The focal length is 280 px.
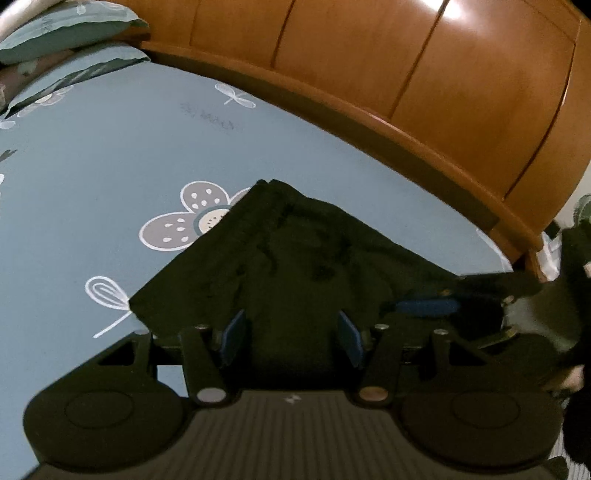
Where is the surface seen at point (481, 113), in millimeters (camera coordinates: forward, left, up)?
(333, -315, 221)

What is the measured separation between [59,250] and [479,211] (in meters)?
0.61

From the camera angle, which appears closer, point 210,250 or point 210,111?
point 210,250

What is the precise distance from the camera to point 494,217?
15.63 inches

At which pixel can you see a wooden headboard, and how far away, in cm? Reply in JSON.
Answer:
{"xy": [424, 92], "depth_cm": 36.5}

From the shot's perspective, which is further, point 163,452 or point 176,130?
point 176,130

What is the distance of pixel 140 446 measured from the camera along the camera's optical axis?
3.6 centimetres

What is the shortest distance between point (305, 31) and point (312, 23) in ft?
0.07

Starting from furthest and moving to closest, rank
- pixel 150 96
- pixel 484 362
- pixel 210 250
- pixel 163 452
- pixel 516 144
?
pixel 150 96, pixel 516 144, pixel 210 250, pixel 484 362, pixel 163 452

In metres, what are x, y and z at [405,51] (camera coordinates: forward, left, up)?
(0.341, -0.189, 0.328)

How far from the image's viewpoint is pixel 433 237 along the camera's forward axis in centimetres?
35.6

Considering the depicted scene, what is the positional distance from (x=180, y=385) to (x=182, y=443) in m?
0.15

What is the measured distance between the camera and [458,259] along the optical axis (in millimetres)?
342

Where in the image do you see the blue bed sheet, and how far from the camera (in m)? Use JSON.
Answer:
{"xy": [110, 155], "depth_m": 0.293}

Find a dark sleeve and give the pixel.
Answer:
(578,424)

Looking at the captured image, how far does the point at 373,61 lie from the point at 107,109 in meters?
0.48

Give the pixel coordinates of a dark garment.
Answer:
(303, 258)

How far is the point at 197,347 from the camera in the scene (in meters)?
0.08

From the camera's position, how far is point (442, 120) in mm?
375

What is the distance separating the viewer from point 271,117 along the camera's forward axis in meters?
0.46

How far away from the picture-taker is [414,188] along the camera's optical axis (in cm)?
43.2
